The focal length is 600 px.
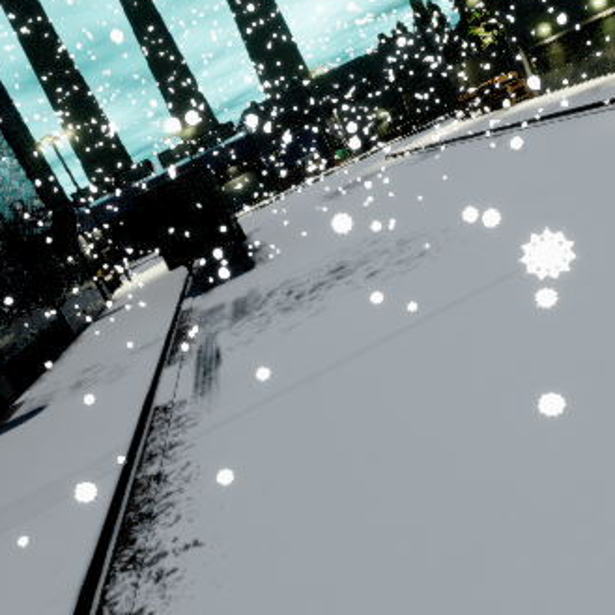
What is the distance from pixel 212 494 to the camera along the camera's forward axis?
638 cm

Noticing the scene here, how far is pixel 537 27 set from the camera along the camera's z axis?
31084 millimetres

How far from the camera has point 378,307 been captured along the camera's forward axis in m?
10.0

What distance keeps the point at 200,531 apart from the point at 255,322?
766 centimetres

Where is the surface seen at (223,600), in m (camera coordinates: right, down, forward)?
(-0.64, 2.25, 4.59)

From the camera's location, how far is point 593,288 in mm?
6767

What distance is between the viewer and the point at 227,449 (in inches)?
288

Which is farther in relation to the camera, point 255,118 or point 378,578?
point 255,118

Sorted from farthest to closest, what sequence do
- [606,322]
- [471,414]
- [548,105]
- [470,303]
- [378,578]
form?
[548,105] > [470,303] > [606,322] > [471,414] > [378,578]

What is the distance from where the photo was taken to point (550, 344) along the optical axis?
5.98 m

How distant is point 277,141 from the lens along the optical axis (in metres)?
71.2

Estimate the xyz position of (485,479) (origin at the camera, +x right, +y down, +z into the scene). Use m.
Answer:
(1.36, 1.31, 4.48)

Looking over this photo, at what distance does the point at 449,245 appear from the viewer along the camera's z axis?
11.7 meters

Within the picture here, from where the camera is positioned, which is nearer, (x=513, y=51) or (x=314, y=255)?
(x=314, y=255)

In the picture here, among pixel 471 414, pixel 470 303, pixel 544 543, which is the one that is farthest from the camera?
pixel 470 303

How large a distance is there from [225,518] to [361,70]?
238 ft

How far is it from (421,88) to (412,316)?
53579mm

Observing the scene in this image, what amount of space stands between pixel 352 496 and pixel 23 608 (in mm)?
3085

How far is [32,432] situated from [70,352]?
29.8 ft

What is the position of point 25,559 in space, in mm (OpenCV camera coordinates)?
(-2917, 2626, 6332)

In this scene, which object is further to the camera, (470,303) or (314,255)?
(314,255)

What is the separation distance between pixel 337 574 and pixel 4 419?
12.5 m

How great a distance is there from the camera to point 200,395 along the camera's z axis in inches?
392
